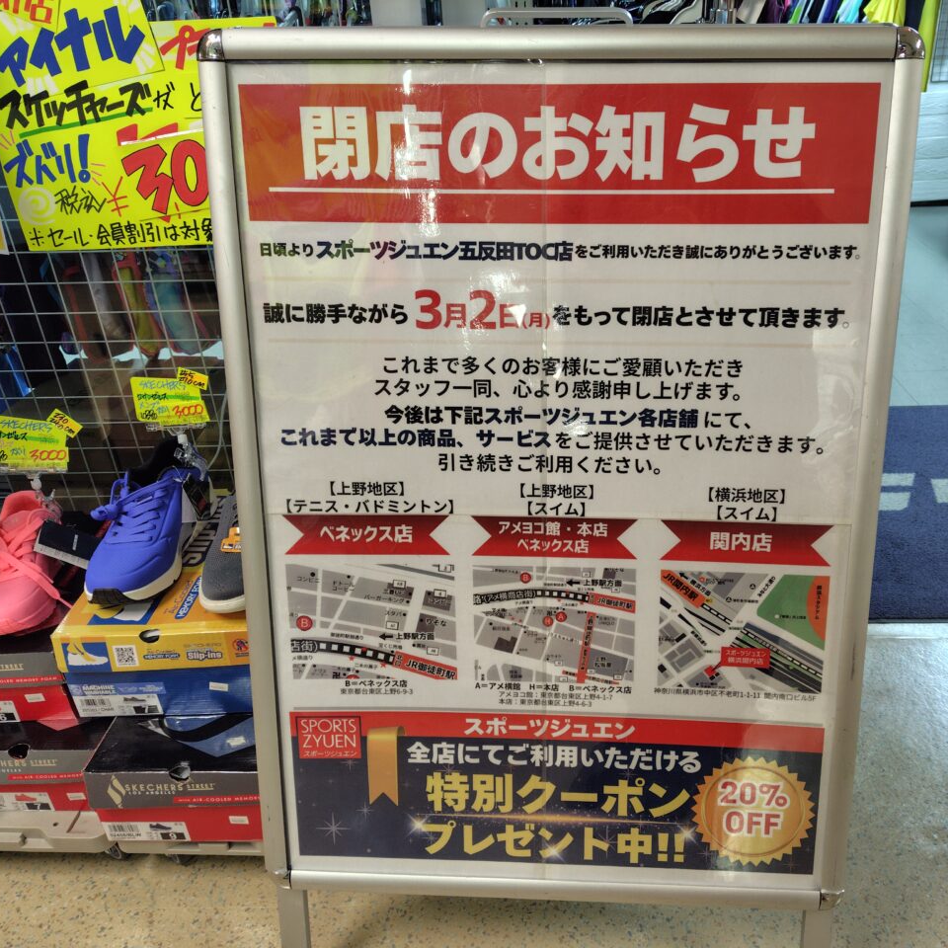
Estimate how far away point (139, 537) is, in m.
1.040
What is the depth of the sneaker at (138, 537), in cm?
109.5
